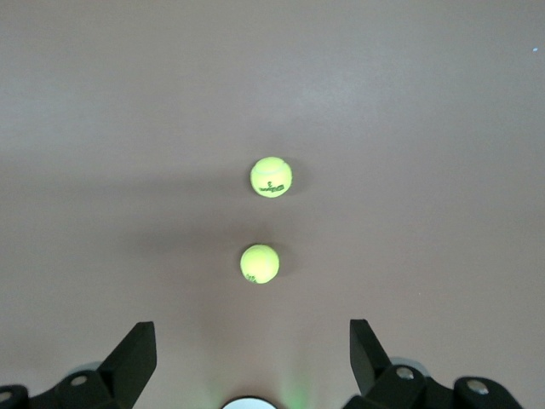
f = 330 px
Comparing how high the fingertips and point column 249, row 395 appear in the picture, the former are higher.
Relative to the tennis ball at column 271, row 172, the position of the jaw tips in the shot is lower.
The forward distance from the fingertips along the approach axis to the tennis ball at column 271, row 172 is 370 mm.
